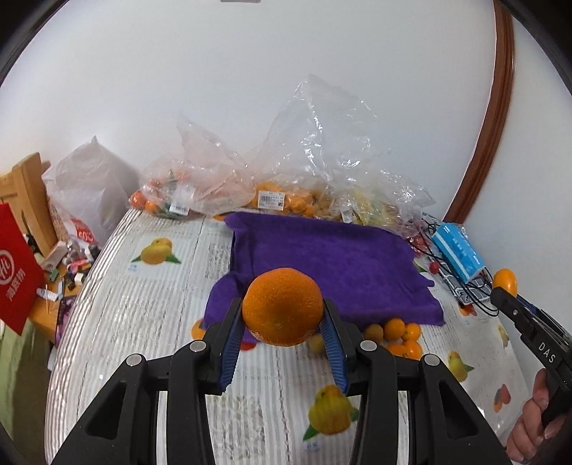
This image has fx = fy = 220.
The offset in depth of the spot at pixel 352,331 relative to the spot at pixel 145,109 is -286 millimeters.
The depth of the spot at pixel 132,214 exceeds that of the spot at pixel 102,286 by 132 millimeters.
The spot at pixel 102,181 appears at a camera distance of 354 millimeters.
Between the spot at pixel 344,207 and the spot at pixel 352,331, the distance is 382 millimeters.
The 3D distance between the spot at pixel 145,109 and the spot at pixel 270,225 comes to 423 millimeters.
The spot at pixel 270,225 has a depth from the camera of 392 millimeters.
